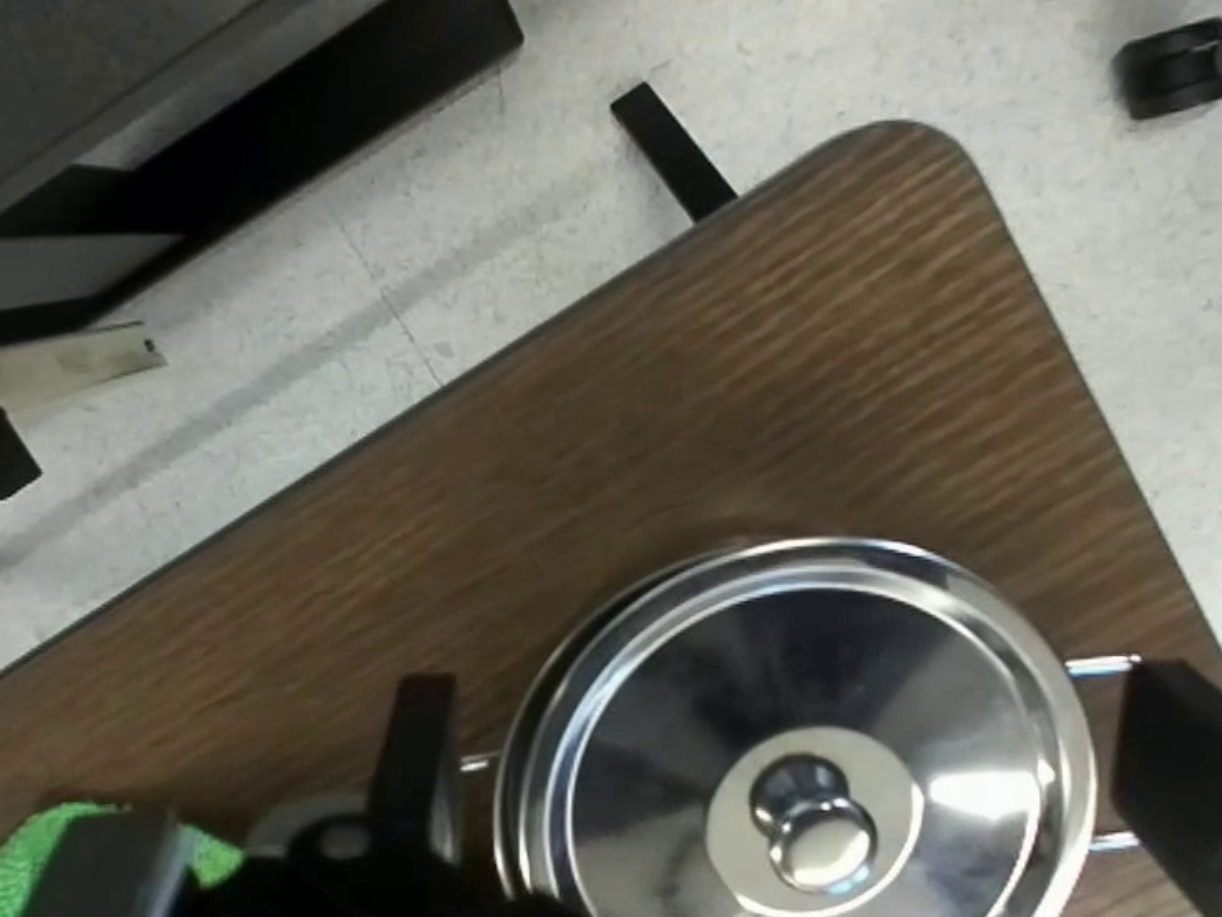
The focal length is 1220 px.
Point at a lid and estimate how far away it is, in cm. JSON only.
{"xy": [689, 696], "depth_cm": 20.9}
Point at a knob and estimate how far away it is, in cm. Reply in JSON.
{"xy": [821, 838], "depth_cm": 20.8}
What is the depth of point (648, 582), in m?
0.206
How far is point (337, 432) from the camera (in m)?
0.940
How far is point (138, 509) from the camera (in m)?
0.958
